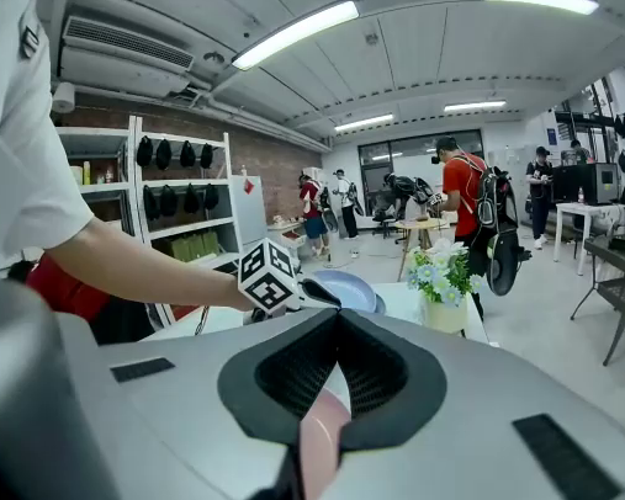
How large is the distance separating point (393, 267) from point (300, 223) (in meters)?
1.772

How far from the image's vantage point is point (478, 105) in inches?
74.92

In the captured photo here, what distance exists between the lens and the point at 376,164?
4.604 meters

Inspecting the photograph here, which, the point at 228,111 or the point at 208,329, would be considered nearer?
the point at 208,329

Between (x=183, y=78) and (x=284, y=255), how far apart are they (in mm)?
2427

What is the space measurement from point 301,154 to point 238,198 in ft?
9.798

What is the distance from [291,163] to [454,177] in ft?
12.427

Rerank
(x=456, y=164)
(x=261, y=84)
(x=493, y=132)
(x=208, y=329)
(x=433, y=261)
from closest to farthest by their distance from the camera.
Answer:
1. (x=433, y=261)
2. (x=208, y=329)
3. (x=456, y=164)
4. (x=261, y=84)
5. (x=493, y=132)

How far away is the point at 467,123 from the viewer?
305.6 cm

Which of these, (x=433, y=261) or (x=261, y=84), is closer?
(x=433, y=261)

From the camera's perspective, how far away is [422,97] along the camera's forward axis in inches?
87.86

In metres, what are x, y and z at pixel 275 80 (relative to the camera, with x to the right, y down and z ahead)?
(-0.621, -2.405, 2.058)

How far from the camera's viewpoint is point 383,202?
4836 mm

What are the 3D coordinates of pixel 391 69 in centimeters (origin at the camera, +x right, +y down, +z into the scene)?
(107.8, -256.7, 178.3)

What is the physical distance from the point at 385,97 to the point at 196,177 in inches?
130.59

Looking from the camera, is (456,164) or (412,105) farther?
(412,105)

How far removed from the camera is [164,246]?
1.870 metres

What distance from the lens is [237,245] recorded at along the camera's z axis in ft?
7.223

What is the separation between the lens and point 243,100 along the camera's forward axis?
2.496 m

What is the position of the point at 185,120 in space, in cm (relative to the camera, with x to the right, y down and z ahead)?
(-181.2, -167.6, 197.5)

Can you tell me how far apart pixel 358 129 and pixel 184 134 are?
13.739 feet

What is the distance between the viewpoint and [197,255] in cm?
200.5

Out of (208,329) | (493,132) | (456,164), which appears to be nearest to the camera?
(208,329)
